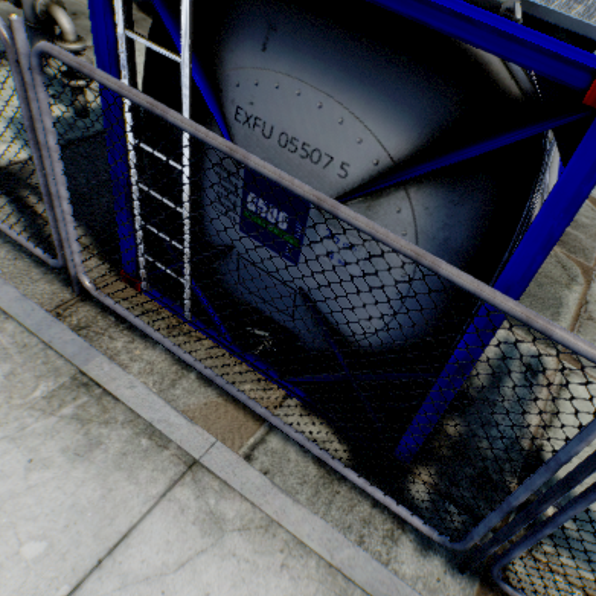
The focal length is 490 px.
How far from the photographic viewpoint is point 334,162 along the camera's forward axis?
2558 mm

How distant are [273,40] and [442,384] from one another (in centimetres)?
216

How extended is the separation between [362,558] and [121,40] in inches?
140

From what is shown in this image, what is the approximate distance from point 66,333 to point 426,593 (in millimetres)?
3292

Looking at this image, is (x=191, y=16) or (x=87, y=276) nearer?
(x=191, y=16)

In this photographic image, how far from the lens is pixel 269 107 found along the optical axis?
2.64m

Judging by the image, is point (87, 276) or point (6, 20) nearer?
point (87, 276)

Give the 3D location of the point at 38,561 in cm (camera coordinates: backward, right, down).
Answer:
(-308, -147, 151)

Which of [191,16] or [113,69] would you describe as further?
[113,69]

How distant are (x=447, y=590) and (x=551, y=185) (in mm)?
2658

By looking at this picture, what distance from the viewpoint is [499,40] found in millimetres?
1739

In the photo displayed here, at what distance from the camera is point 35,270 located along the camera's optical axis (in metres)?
4.57

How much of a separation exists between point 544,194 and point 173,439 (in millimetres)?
2954

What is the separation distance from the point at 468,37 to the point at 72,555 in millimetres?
3469

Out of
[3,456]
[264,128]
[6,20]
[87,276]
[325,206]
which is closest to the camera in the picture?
[325,206]

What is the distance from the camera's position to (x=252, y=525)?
131 inches

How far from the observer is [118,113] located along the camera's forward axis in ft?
11.1

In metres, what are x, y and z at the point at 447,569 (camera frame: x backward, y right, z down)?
(-3.28, 1.02, 1.83)

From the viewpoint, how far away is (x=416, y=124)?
89.5 inches

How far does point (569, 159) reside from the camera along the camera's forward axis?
1853mm

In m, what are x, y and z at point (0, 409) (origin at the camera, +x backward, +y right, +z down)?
(-3.68, -2.02, 0.76)

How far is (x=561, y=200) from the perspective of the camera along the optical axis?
6.27 ft

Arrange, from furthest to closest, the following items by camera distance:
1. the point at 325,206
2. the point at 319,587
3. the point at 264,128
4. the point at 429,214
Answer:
the point at 319,587, the point at 264,128, the point at 429,214, the point at 325,206
